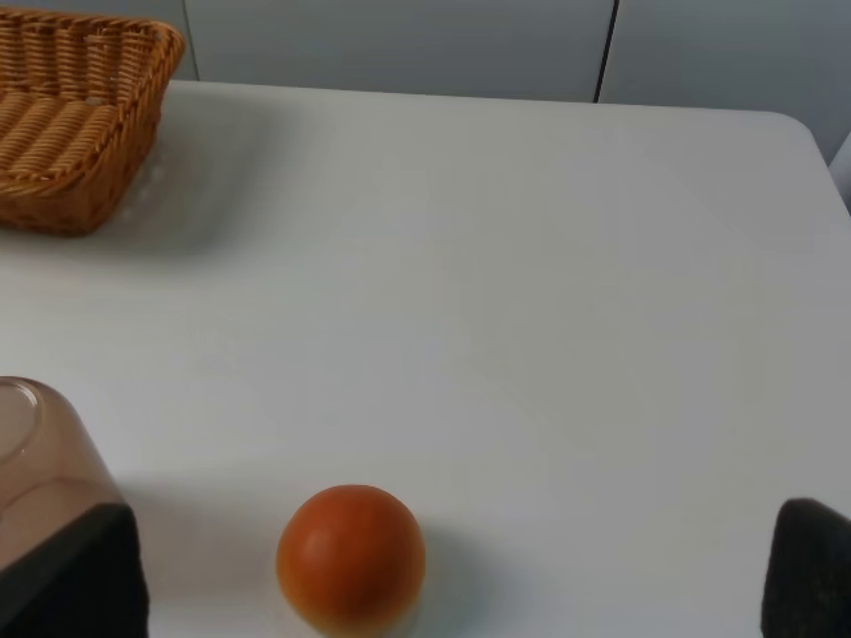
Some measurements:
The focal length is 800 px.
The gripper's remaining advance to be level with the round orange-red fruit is 17 centimetres.
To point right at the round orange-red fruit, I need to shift 3 centimetres left and 14 centimetres down.
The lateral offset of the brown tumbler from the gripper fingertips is 16 centimetres left.
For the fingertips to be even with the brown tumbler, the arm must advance 18 centimetres.
